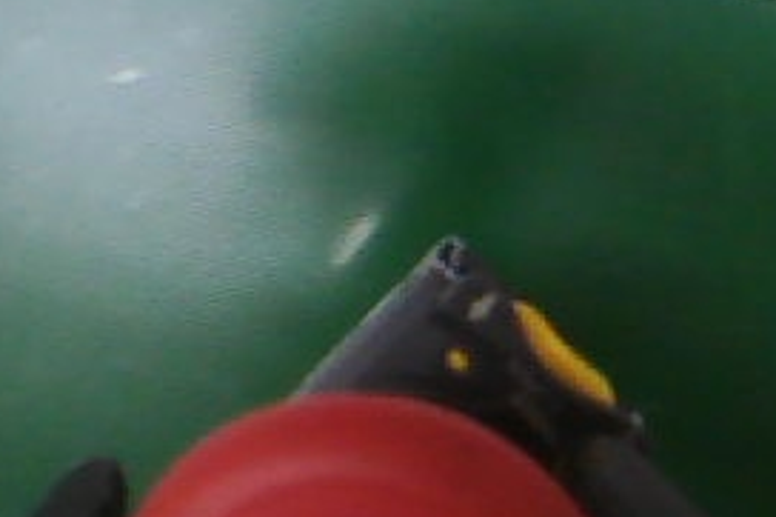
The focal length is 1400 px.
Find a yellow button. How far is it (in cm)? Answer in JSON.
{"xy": [563, 361], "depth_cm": 12.0}
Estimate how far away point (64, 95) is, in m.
0.22
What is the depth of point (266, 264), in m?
0.22
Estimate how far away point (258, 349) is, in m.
0.22
